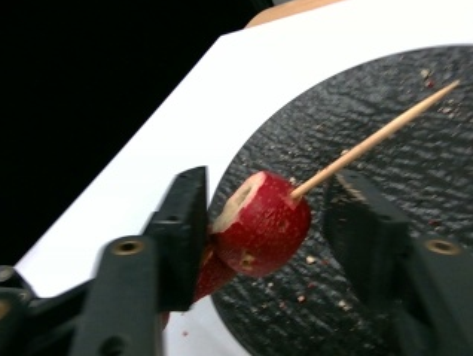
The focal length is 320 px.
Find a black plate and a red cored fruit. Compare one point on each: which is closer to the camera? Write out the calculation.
Black plate: pixel (463, 169), depth ≈ 15.5 cm
Red cored fruit: pixel (261, 227), depth ≈ 8.8 cm
Compare the depths: 8.8 < 15.5
Answer: red cored fruit
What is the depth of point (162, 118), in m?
0.488
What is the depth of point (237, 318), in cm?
16.4
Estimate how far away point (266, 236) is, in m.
0.088
